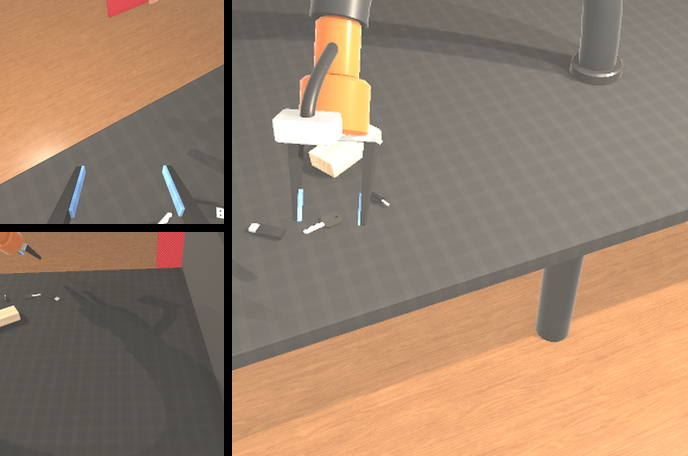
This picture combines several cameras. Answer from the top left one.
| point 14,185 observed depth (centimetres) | 20 |
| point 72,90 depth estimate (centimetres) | 114 |
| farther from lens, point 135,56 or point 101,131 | point 135,56 |
